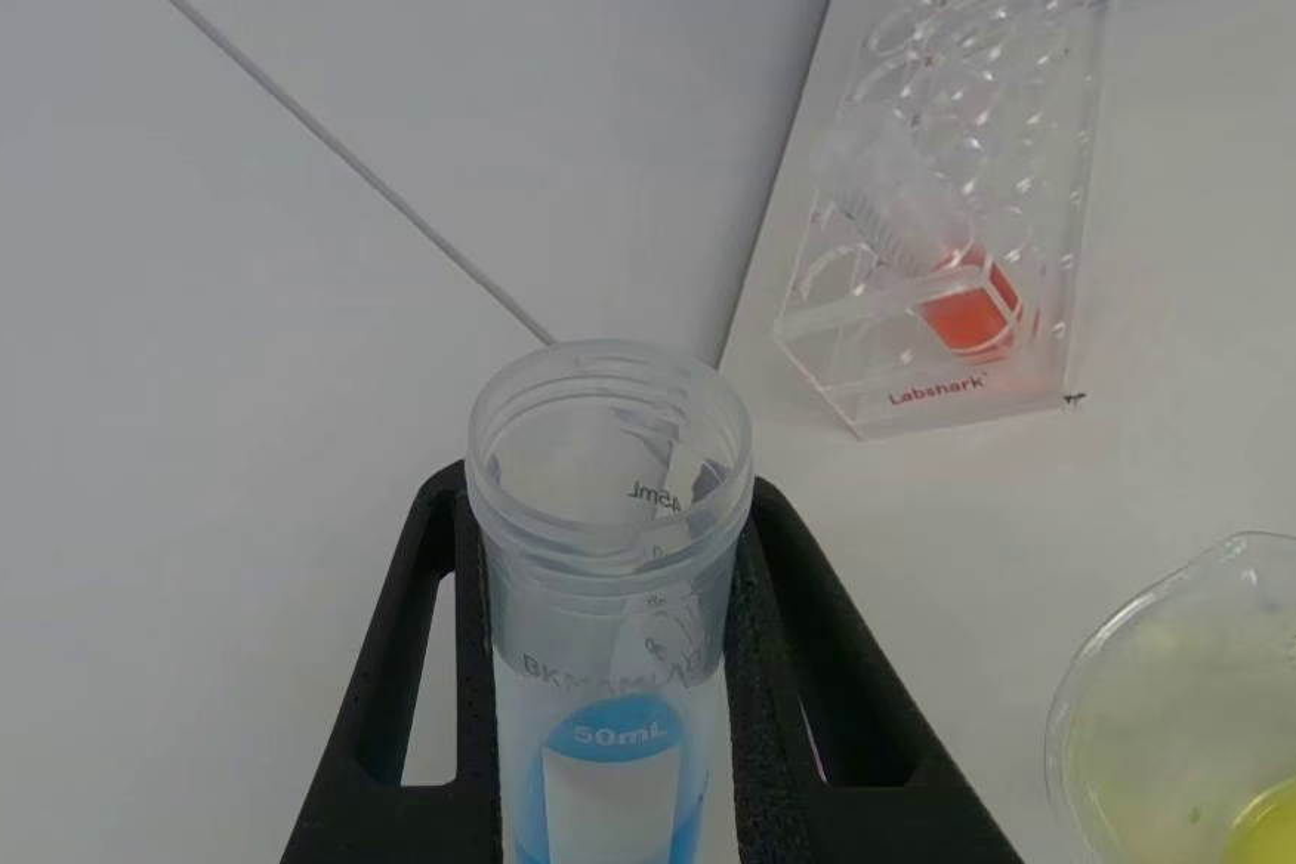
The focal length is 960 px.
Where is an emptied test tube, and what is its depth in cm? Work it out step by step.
Pixel: (897, 201)
Edges: (837, 118), (1005, 353)
Span in the image = sqrt((1005 - 837)^2 + (353 - 118)^2) = 289 px
Actual span: about 10.3 cm
Distance = focal length * actual span / span in the image = 960 * 10.3 / 289 = 34.2 cm
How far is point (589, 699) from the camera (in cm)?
11.7
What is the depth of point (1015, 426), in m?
0.363
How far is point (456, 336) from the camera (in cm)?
40.2
